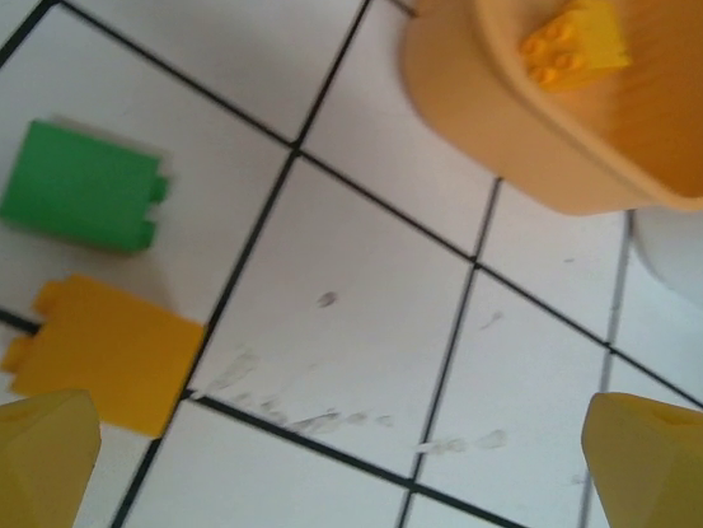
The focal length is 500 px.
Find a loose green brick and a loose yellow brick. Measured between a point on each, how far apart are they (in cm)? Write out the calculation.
Loose green brick: pixel (79, 186), depth ~ 14.9 cm
Loose yellow brick: pixel (101, 351), depth ~ 13.9 cm
Offset in the image plane ~ 4.8 cm
Depth offset = 14.9 - 13.9 = 1.0 cm
Distance = sqrt(offset in the image plane**2 + depth offset**2) = sqrt(4.8**2 + 1.0**2) = 4.9 cm
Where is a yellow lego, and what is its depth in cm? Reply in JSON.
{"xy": [575, 42], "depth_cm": 25.1}
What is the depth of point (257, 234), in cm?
18.8
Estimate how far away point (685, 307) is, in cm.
30.6
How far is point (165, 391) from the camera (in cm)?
14.5
